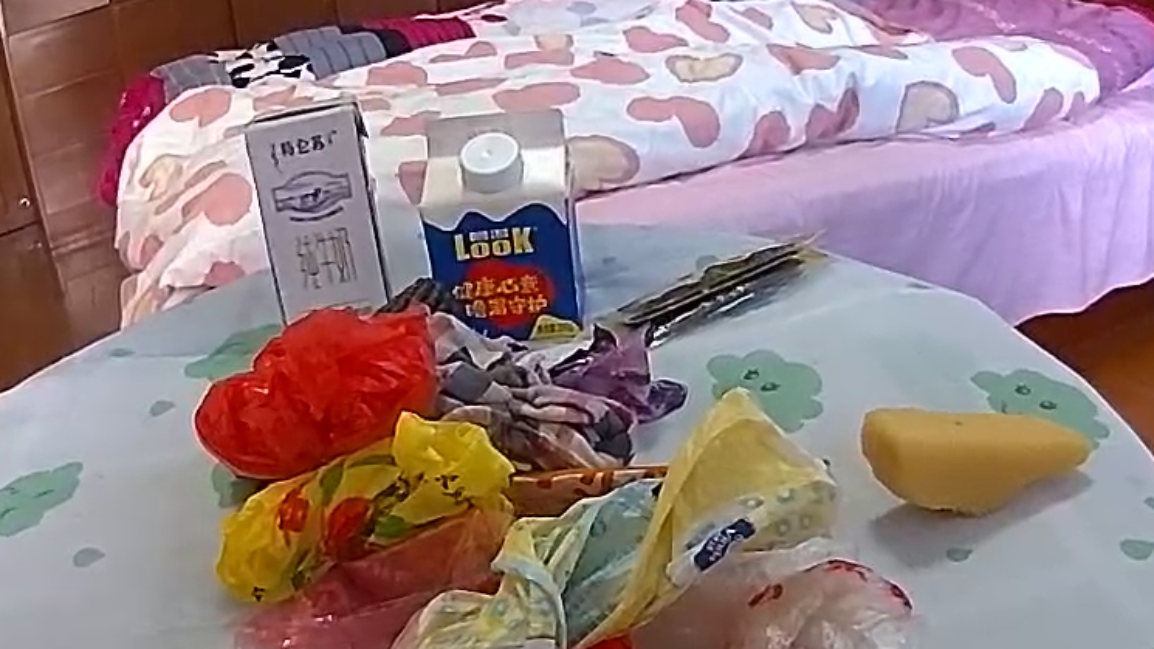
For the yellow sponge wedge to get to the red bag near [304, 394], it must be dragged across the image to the left.
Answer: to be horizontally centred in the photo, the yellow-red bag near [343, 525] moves right.
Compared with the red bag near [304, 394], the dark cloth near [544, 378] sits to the right in the photo.
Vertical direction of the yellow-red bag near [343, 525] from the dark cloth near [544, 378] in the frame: down
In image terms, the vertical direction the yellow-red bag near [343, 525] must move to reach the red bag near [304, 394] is up.
